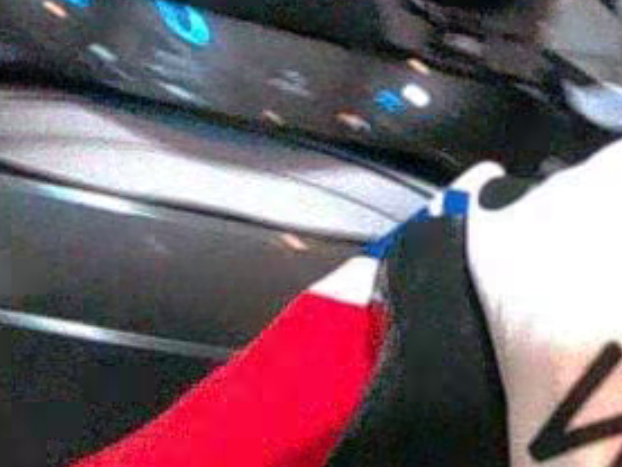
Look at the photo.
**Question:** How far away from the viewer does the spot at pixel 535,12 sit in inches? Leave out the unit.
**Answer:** 26.0

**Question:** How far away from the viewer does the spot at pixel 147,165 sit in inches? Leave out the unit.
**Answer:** 27.3

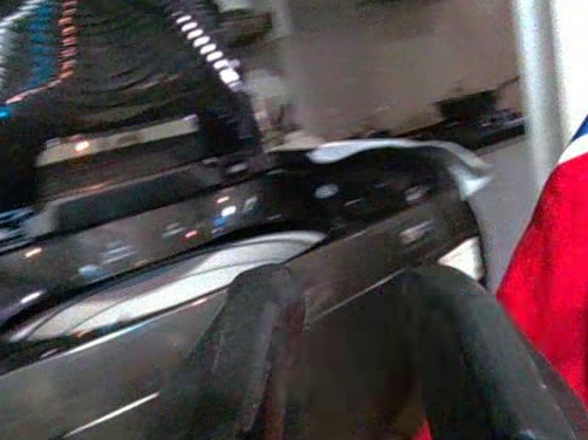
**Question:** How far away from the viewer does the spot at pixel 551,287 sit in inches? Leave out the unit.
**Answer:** 7.1

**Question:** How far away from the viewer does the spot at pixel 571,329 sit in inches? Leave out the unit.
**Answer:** 7.1

